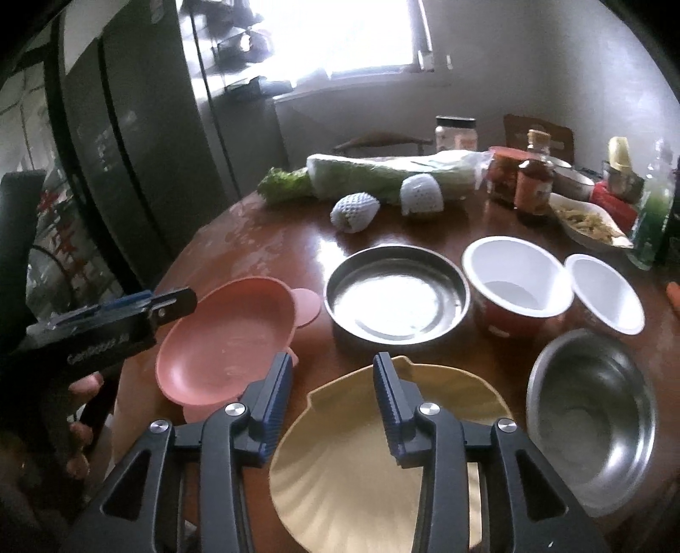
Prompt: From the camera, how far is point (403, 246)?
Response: 0.286 metres.

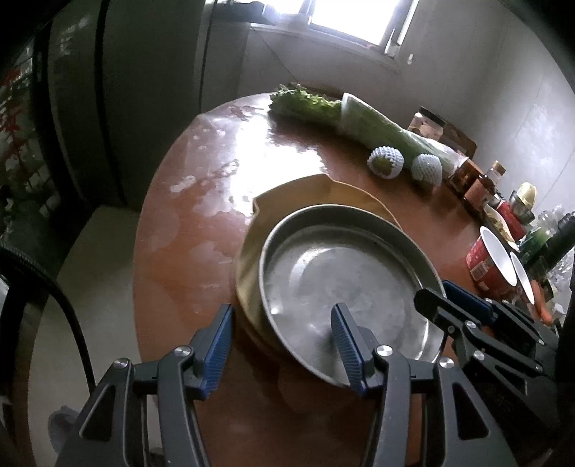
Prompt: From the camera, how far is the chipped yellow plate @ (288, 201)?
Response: 0.152 metres.

